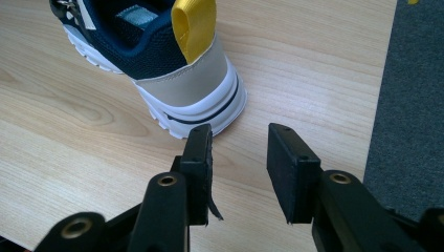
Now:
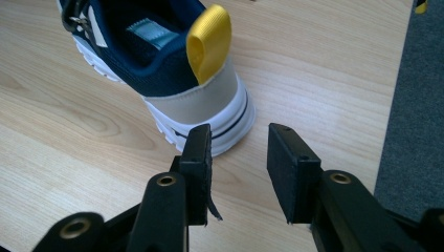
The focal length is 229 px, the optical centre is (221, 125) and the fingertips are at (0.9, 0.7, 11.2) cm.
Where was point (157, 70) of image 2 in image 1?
[145, 49]
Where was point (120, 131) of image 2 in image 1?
[114, 120]
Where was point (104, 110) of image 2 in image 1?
[97, 100]
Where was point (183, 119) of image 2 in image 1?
[174, 101]
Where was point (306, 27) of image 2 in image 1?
[295, 13]
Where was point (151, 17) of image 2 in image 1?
[140, 3]
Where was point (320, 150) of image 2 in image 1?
[312, 131]
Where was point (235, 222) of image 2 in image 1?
[229, 203]
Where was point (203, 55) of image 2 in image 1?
[189, 29]
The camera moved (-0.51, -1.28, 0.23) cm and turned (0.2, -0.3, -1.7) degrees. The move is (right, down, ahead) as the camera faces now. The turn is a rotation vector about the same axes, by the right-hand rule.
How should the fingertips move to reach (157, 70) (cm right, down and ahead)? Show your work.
Match in image 1: (145, 49)
Lens distortion: small
With the camera's turn undone = (145, 49) rotated by (-0.2, 0.3, 1.7) degrees = (149, 48)
Disparity in y = 48 - 70 = -22 px
Pixels from centre = 48 - 125 = -77 px
Depth = (focal length * move down - pixels from centre * move ahead) / disparity = (229 * (-1.28) - (-77) * 0.23) / (-22) = (-293.12 - (-17.71)) / (-22) = -275.41 / (-22) = 12.5 cm
Right of the camera = (x - centre x) * depth / focal length = (157 - 221) * 12.5 / 229 = -3.5 cm
Down from the camera = (y - centre y) * depth / focal length = (70 - 125) * 12.5 / 229 = -3.0 cm
From the fingertips = (right, down, depth) - fingertips = (-3.5, -3.0, 12.5) - (0.9, 0.7, 11.2) = (-4.4, -3.7, 1.3) cm
Between the fingers? no
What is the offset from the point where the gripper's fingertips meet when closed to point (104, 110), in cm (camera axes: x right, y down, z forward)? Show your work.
Match in image 1: (97, 100)
Lens distortion: small
With the camera's turn undone = (97, 100) rotated by (-0.2, 0.3, 1.7) degrees = (99, 97)
Disparity in y = 97 - 110 = -13 px
Pixels from centre = 97 - 125 = -28 px
Depth = (focal length * move down - pixels from centre * move ahead) / disparity = (229 * (-1.28) - (-28) * 0.23) / (-13) = (-293.12 - (-6.44)) / (-13) = -286.68 / (-13) = 22.1 cm
Right of the camera = (x - centre x) * depth / focal length = (104 - 221) * 22.1 / 229 = -11.3 cm
Down from the camera = (y - centre y) * depth / focal length = (110 - 125) * 22.1 / 229 = -1.4 cm
From the fingertips = (right, down, depth) - fingertips = (-11.3, -1.4, 22.1) - (0.9, 0.7, 11.2) = (-12.2, -2.1, 10.9) cm
Between the fingers? no
